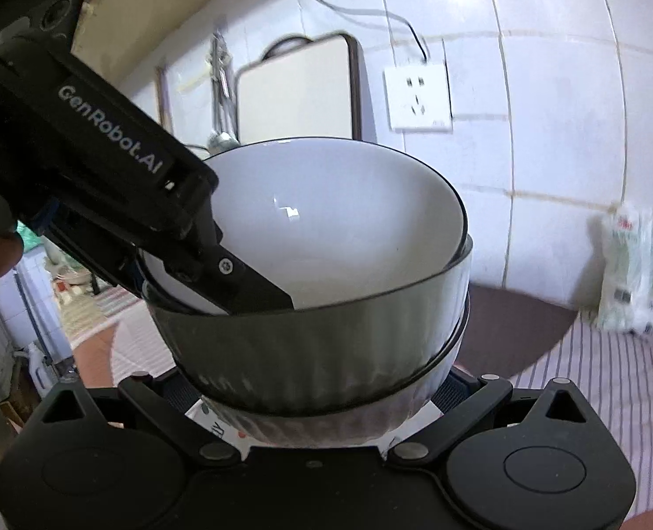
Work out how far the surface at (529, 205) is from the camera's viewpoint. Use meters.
0.351 meters.

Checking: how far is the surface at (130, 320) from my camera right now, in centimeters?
44.1 centimeters.

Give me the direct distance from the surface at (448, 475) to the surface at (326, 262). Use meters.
0.124 meters.

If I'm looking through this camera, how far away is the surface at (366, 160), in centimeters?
14.6 centimeters.

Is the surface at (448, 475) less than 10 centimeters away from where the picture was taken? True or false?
True.

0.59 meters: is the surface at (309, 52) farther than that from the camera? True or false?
False.

